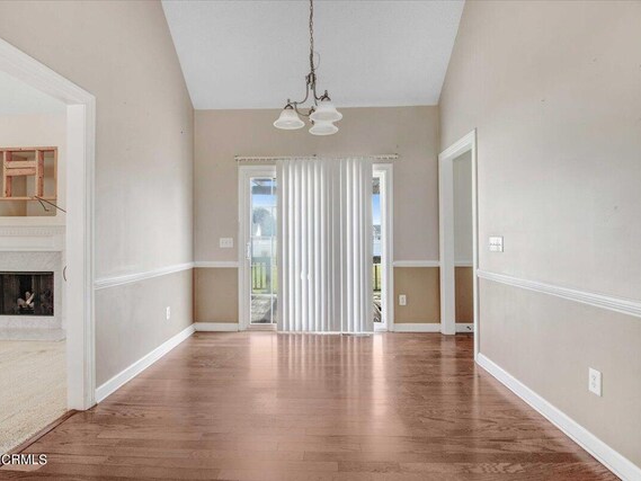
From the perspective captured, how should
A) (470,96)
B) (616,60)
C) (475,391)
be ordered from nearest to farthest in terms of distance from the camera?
1. (616,60)
2. (475,391)
3. (470,96)

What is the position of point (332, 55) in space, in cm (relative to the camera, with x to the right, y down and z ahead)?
(13, -201, 399)

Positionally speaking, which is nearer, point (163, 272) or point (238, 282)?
point (163, 272)

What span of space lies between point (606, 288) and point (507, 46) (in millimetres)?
1961

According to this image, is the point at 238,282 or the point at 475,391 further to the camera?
the point at 238,282

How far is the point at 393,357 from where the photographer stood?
140 inches

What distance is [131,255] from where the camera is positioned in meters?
2.92

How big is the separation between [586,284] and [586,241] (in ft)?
0.77

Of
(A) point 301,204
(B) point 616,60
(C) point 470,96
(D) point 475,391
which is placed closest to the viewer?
(B) point 616,60

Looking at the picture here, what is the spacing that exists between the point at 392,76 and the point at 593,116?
257 centimetres

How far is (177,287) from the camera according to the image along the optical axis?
3968 millimetres

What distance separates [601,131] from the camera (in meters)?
1.95

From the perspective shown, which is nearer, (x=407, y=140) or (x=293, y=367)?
(x=293, y=367)

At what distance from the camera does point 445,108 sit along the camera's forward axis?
4.26 meters

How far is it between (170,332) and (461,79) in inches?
156

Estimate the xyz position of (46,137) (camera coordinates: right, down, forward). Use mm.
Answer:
(-3427, -1281, 4450)

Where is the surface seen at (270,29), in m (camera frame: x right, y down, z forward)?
(-0.51, -2.16, 3.74)

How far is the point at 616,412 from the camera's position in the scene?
186 cm

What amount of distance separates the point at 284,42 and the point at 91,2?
6.26 ft

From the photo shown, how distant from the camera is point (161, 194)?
3.52 metres

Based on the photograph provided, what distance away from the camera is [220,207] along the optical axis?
4536 mm

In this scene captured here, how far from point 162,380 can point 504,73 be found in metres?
3.65

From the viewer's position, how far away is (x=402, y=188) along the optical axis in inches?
178
